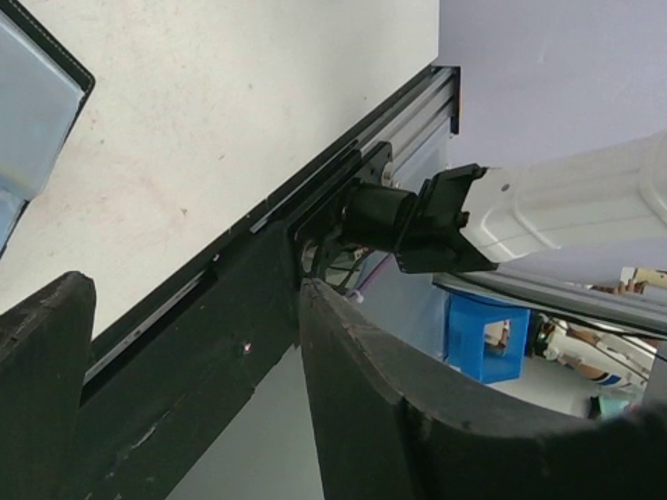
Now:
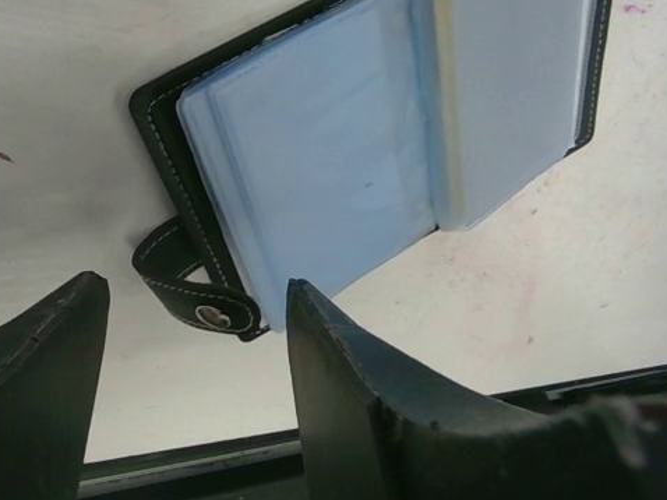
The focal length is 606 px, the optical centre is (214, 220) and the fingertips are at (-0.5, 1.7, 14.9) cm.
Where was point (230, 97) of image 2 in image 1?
out of view
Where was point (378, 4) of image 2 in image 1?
out of view
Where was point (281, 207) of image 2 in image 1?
out of view
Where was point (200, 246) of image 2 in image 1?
out of view
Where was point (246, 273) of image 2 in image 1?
out of view
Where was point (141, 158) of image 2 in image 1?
out of view
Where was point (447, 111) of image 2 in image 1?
out of view
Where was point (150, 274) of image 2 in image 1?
out of view
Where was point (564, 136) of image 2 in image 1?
[67, 94]
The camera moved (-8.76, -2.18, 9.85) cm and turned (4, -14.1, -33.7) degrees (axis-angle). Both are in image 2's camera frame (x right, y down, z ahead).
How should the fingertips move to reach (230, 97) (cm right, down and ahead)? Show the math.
In image 1: out of view, so can't triangulate
Depth: about 15.4 cm
Right of the camera = (x - centre x) * depth / focal length = (230 - 214) * 15.4 / 606 = 0.4 cm
Down from the camera = (y - centre y) * depth / focal length = (97 - 220) * 15.4 / 606 = -3.1 cm
Offset = (right, down, depth) - fingertips = (0.4, -3.1, 15.4) - (-0.5, 1.7, 14.9) = (0.9, -4.8, 0.5) cm
Is that point where the fingertips would close? no
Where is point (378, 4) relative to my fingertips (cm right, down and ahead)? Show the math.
In image 1: out of view, so can't triangulate
Depth: about 16.2 cm
Right of the camera = (x - centre x) * depth / focal length = (378 - 214) * 16.2 / 606 = 4.4 cm
Down from the camera = (y - centre y) * depth / focal length = (4 - 220) * 16.2 / 606 = -5.8 cm
Offset = (right, down, depth) - fingertips = (4.4, -5.8, 16.2) - (-0.5, 1.7, 14.9) = (4.9, -7.5, 1.3) cm
Is that point where the fingertips would close? no
